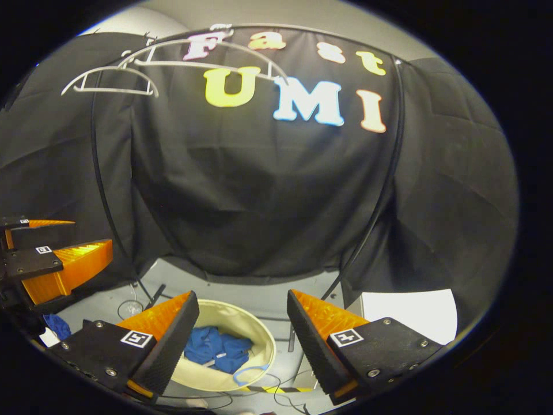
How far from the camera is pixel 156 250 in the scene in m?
0.899

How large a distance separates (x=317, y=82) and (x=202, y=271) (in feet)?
4.373

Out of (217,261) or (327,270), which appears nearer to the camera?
(217,261)

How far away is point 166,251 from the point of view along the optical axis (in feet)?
3.093

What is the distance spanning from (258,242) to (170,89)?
3.616 feet

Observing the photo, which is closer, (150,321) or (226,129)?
(150,321)

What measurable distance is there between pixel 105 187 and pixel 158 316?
3.082 ft

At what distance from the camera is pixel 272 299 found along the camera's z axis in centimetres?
91.5

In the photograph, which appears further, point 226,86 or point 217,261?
point 217,261

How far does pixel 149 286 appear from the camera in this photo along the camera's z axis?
0.720 metres

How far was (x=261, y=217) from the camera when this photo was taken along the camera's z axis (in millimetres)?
916

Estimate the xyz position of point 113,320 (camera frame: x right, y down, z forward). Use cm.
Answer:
(-77.3, 65.5, 46.5)

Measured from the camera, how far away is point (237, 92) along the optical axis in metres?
0.739

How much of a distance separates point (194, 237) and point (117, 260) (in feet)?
1.505

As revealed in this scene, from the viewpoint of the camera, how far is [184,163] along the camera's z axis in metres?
0.814

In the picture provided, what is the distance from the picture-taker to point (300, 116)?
784 millimetres

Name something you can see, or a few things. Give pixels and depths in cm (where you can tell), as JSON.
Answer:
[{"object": "blue garment", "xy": [218, 349]}, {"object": "thin black pole", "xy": [103, 190]}, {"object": "round cream laundry hamper", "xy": [256, 340], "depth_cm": 50.3}, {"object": "white cabinet", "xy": [409, 314]}]

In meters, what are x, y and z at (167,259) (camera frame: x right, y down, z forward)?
(-0.637, 0.358, 0.920)
